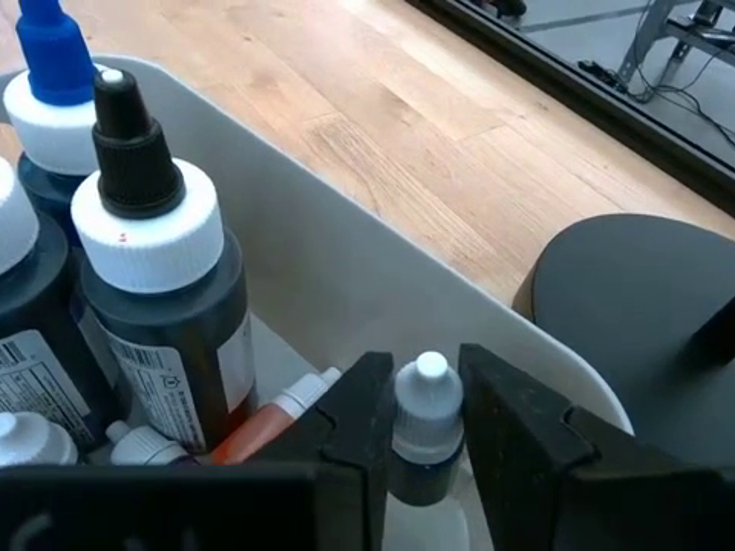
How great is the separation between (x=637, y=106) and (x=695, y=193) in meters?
0.074

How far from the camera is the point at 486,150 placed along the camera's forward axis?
1.019 feet

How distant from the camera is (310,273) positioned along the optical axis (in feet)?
0.538

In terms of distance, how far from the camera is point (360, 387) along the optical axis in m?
0.082

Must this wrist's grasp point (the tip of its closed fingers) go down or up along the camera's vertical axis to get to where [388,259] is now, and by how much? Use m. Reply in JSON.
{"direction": "up", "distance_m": 0.023}

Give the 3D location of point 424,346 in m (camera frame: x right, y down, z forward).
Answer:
(0.017, 0.021, 0.146)

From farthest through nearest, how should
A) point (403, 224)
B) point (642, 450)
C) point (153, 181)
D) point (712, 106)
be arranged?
point (712, 106) → point (403, 224) → point (153, 181) → point (642, 450)

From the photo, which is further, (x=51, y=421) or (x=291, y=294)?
(x=291, y=294)

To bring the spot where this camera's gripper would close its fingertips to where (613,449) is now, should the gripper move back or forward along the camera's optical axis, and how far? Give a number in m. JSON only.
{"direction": "back", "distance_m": 0.048}

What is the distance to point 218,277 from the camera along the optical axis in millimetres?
117

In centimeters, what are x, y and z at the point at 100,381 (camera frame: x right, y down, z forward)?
(-7.8, 3.1, 14.6)

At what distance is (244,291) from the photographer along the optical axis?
0.421 feet

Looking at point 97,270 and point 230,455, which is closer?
point 97,270

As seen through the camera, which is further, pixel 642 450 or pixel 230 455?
pixel 230 455

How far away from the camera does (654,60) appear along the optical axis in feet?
8.632

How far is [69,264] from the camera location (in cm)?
11.8

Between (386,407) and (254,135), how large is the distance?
0.322 ft

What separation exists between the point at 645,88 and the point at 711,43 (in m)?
0.316

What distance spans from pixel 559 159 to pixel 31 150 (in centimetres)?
28.7

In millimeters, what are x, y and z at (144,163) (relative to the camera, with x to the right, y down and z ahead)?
(-41, -21, 93)

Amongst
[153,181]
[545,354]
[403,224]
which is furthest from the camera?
[403,224]

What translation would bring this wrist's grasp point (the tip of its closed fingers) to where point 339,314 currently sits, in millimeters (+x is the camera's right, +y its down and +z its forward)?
(-22, -6, 58)

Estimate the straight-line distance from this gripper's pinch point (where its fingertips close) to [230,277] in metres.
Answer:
0.050

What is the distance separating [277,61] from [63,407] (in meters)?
0.276

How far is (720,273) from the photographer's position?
0.729 ft

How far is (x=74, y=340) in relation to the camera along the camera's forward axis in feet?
0.419

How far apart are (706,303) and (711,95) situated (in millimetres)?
2825
